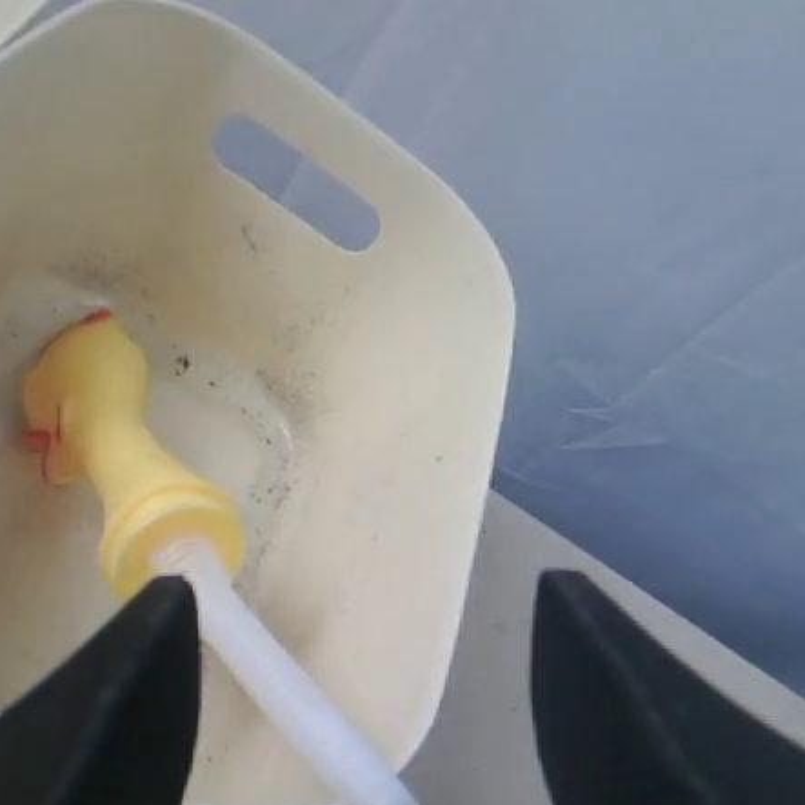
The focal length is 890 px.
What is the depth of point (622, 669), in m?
0.088
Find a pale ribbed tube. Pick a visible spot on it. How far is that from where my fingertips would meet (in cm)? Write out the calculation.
Where the fingertips would meet: pixel (364, 635), depth ≈ 12.0 cm
Pale ribbed tube: pixel (344, 758), depth ≈ 19.3 cm
Ahead = object depth - fingertip depth = 19.3 - 12.0 = 7.3 cm
Right of the fingertips ≈ -0.5 cm
Down from the fingertips ≈ 4.5 cm
Total distance = √(ahead² + right² + down²) = √(7.3² + (-0.5)² + 4.5²) = 8.6 cm
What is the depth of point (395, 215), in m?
0.351
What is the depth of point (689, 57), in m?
0.426
